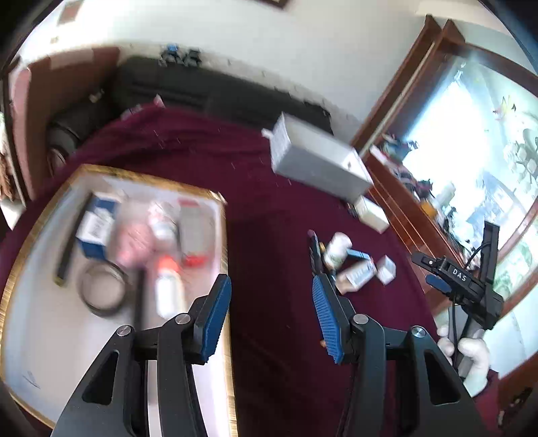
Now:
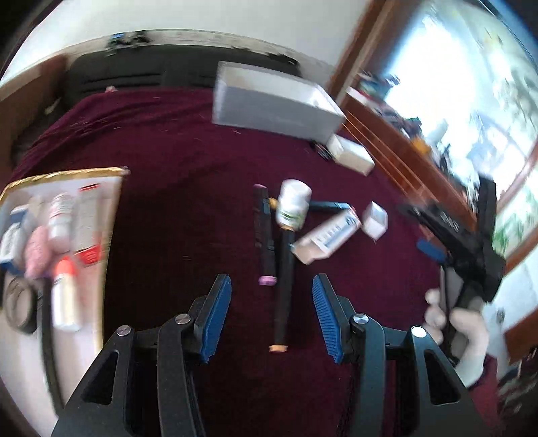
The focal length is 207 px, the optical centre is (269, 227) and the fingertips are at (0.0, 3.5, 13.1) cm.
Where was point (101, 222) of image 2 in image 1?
[209, 238]
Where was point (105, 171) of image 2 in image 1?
[205, 194]
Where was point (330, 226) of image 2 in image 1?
[357, 268]
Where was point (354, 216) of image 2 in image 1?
[372, 264]
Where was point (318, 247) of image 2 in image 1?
[350, 282]
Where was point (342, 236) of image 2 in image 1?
[364, 278]
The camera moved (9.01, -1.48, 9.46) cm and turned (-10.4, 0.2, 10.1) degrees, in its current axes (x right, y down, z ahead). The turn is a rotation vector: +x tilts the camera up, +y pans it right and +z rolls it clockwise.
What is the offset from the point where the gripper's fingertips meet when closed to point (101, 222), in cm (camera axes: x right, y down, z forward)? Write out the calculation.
Same point in image 1: (209, 238)
Lens distortion: too large to triangulate
Estimated depth ≈ 15.8 cm
Right of the camera ≈ -17.1 cm
Down from the camera ≈ -0.4 cm
Offset = (right, down, depth) - fingertips = (-17.1, -0.4, 15.8) - (0.0, 3.5, 13.1) = (-17.1, -3.9, 2.7) cm
Is that point where the fingertips would close? no
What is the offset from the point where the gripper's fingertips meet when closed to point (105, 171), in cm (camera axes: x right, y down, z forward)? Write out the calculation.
Same point in image 1: (205, 194)
Lens distortion: too large to triangulate
Estimated depth ≈ 18.4 cm
Right of the camera ≈ -19.7 cm
Down from the camera ≈ -6.7 cm
Offset = (right, down, depth) - fingertips = (-19.7, -6.7, 18.4) - (0.0, 3.5, 13.1) = (-19.7, -10.2, 5.3) cm
Is that point where the fingertips would close? no
